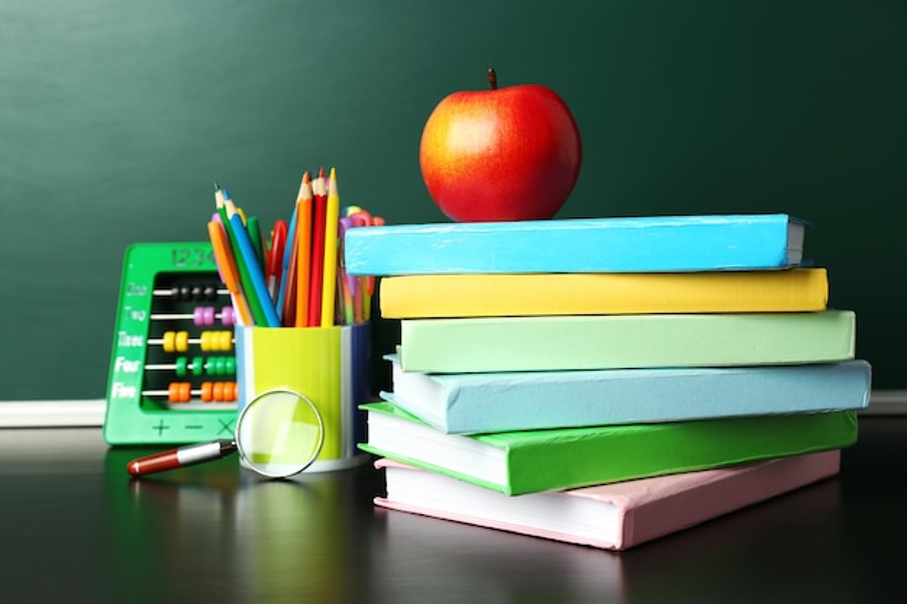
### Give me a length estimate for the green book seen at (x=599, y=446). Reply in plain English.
In real life, the green book seen at (x=599, y=446) is about 23.4cm long.

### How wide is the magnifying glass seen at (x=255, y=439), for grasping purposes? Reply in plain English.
The magnifying glass seen at (x=255, y=439) measures 4.1cm across.

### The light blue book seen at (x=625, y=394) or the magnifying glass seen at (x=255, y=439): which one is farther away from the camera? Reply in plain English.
Between the light blue book seen at (x=625, y=394) and the magnifying glass seen at (x=255, y=439), the greater distance from the camera belongs to the magnifying glass.

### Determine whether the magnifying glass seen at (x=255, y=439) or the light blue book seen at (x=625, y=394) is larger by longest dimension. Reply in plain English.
In the comparison of the magnifying glass seen at (x=255, y=439) and the light blue book seen at (x=625, y=394), the larger is the light blue book.

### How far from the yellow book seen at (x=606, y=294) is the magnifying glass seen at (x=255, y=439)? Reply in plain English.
A straight line from the magnifying glass seen at (x=255, y=439) to the yellow book seen at (x=606, y=294) would be 23.8cm long.

